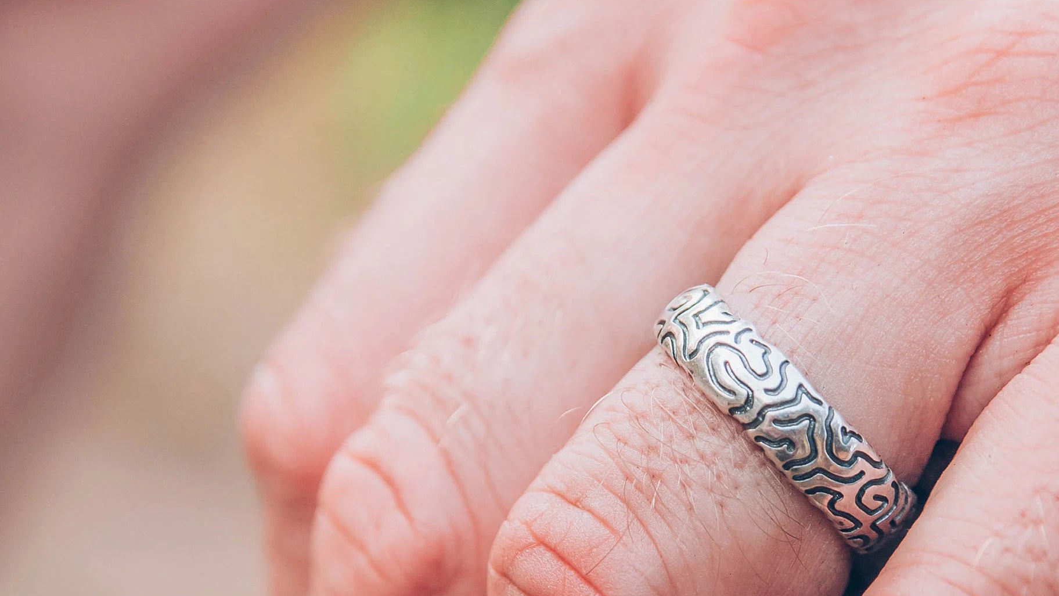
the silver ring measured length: 2.1 cm
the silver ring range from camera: 13.4 cm
